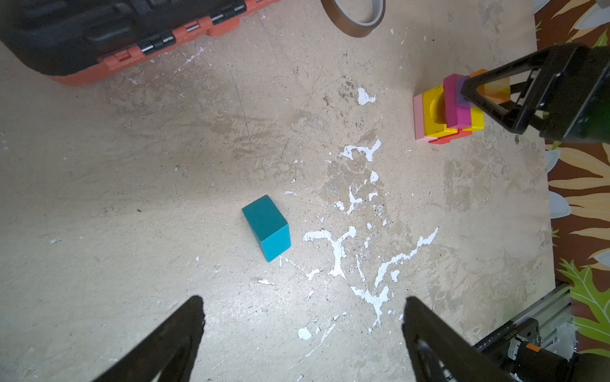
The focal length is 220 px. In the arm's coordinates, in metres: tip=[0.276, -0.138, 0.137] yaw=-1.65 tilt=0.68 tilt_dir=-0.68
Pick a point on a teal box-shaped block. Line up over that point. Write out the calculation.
Teal box-shaped block: at (267, 223)
Going straight down, the gripper lands at: (247, 255)
Gap right in the picture ≈ 0.014 m
Gap up in the picture ≈ 0.029 m
Picture right, in the arm's axes = (cos(yaw), sin(yaw)) = (cos(-1.65), sin(-1.65)) = (-0.079, -0.997)
Picture up, in the arm's axes = (-sin(yaw), cos(yaw)) = (0.997, -0.079)
Move = gap right × picture right + gap up × picture up = 0.014 × (-0.079, -0.997) + 0.029 × (0.997, -0.079) = (0.028, -0.016) m
New position = tip + move = (0.276, -0.138) + (0.028, -0.016) = (0.304, -0.154) m
Distance to move = √(0.028² + (-0.016)²) = 0.032 m
Lined up before moving (within 0.02 m)? 0.032 ≥ 0.02, so no
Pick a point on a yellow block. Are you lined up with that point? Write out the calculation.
Yellow block: at (435, 120)
Going straight down, the gripper lands at: (247, 255)
Gap right in the picture ≈ 0.242 m
Gap up in the picture ≈ 0.152 m
Picture right, in the arm's axes = (cos(yaw), sin(yaw)) = (cos(-1.65), sin(-1.65)) = (-0.079, -0.997)
Picture up, in the arm's axes = (-sin(yaw), cos(yaw)) = (0.997, -0.079)
Move = gap right × picture right + gap up × picture up = 0.242 × (-0.079, -0.997) + 0.152 × (0.997, -0.079) = (0.132, -0.253) m
New position = tip + move = (0.276, -0.138) + (0.132, -0.253) = (0.408, -0.391) m
Distance to move = √(0.132² + (-0.253)²) = 0.285 m
Lined up (within 0.02 m)? 0.285 ≥ 0.02, so no
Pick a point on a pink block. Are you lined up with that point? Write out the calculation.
Pink block: at (418, 100)
Going straight down, the gripper lands at: (247, 255)
Gap right in the picture ≈ 0.239 m
Gap up in the picture ≈ 0.187 m
Picture right, in the arm's axes = (cos(yaw), sin(yaw)) = (cos(-1.65), sin(-1.65)) = (-0.079, -0.997)
Picture up, in the arm's axes = (-sin(yaw), cos(yaw)) = (0.997, -0.079)
Move = gap right × picture right + gap up × picture up = 0.239 × (-0.079, -0.997) + 0.187 × (0.997, -0.079) = (0.168, -0.253) m
New position = tip + move = (0.276, -0.138) + (0.168, -0.253) = (0.444, -0.391) m
Distance to move = √(0.168² + (-0.253)²) = 0.304 m
Lined up (within 0.02 m)? 0.304 ≥ 0.02, so no
